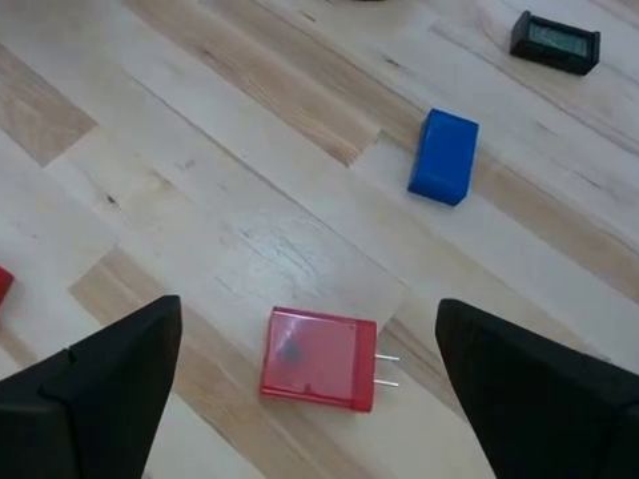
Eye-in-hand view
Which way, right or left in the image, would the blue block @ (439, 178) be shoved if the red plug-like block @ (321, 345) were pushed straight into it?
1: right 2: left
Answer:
1
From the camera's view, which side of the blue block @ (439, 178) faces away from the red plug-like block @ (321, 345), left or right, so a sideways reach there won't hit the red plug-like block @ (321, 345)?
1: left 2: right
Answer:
2
